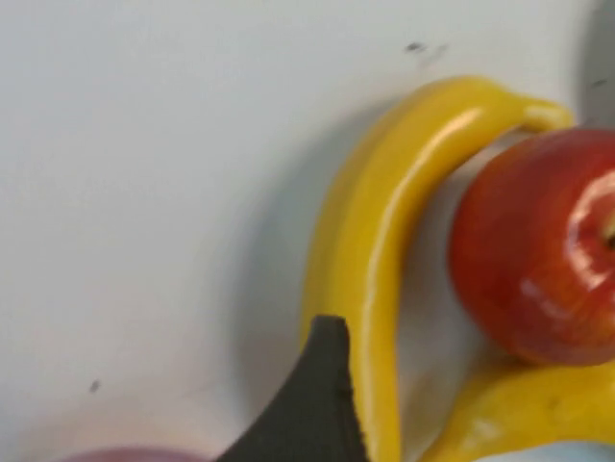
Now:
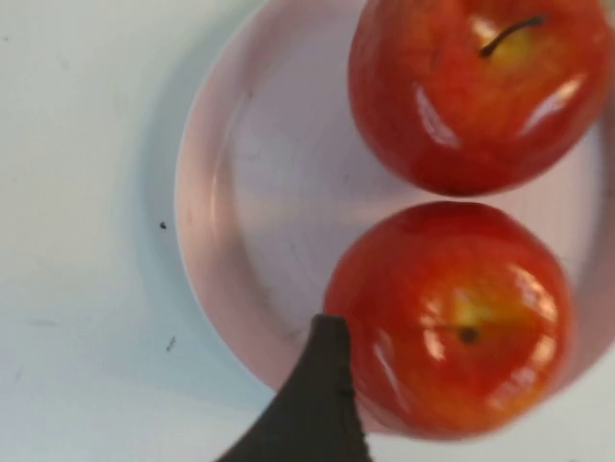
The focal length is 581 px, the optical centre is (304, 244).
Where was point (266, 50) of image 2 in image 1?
out of view
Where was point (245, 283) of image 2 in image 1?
out of view
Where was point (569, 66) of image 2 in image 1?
out of view
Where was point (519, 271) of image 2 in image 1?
out of view
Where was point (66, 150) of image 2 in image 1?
out of view
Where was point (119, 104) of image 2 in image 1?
out of view
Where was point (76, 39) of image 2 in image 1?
out of view
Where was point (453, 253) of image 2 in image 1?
out of view
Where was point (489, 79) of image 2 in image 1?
out of view
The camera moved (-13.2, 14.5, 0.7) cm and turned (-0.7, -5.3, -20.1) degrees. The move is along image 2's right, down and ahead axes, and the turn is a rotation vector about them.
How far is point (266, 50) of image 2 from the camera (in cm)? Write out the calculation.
Match in image 1: out of view, so can't triangulate
Estimated depth ≈ 23.4 cm
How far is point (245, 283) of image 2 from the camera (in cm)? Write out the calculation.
Match in image 1: out of view, so can't triangulate
Estimated depth ≈ 24.4 cm
